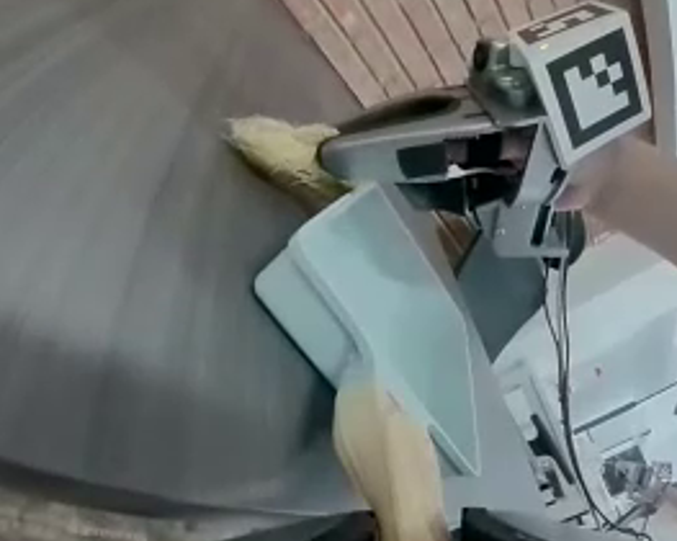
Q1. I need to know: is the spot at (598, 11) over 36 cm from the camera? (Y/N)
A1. N

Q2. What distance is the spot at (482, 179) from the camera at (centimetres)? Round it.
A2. 25 cm

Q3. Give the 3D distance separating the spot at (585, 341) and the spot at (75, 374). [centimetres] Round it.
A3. 162 cm

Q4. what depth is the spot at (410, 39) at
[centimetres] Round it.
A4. 73 cm

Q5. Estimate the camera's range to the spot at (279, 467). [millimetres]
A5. 133 mm

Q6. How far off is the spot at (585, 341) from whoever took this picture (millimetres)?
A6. 1315 mm

